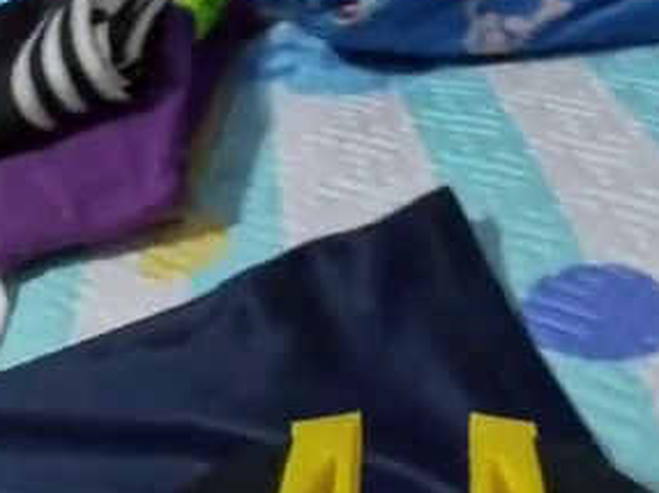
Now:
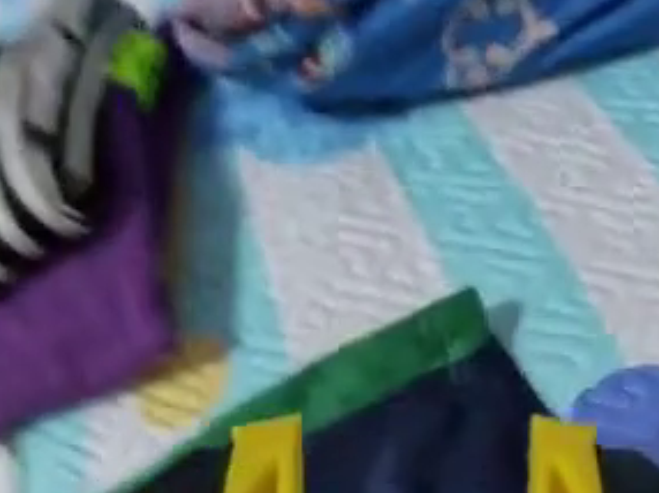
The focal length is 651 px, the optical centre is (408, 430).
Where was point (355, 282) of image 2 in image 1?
[355, 182]
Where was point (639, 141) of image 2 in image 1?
[630, 105]
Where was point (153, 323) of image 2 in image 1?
[167, 181]
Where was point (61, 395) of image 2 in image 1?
[68, 239]
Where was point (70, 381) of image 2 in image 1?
[80, 225]
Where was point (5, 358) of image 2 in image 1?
[27, 197]
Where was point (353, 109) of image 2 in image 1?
[383, 61]
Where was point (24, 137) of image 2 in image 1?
[90, 13]
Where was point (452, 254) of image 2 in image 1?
[446, 169]
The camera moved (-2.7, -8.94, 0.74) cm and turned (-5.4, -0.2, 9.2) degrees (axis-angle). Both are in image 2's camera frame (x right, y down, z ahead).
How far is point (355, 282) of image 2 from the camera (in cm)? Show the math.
Match in image 1: (355, 182)
Lens distortion: too large to triangulate
Estimated depth ~ 33.4 cm
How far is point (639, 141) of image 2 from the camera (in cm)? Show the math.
Match in image 1: (630, 105)
Lens distortion: too large to triangulate
Estimated depth ~ 32.9 cm
